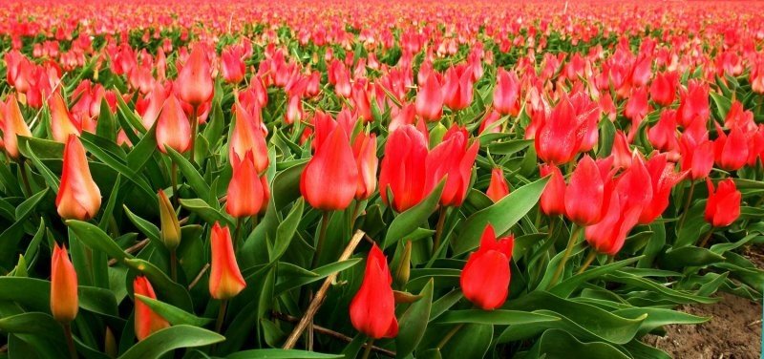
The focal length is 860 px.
<question>What is the longest measurement of the closed tulip bud at [375, 300]? Measure in millimeters. A rough figure will do. Write numbers in words.</question>
<answer>Fifty-nine millimetres.</answer>
<question>Do you think the dry stick on ground at [321, 294] or the closed tulip bud at [375, 300] is closer to the camera?</question>
<answer>The closed tulip bud.</answer>
<question>Test: the closed tulip bud at [375, 300] width greater than 65 millimetres? (yes/no)</question>
<answer>No.</answer>
<question>the dry stick on ground at [321, 294] how wide
Measure in millimeters. A rough figure will do. Write numbers in words.</question>
<answer>Six millimetres.</answer>
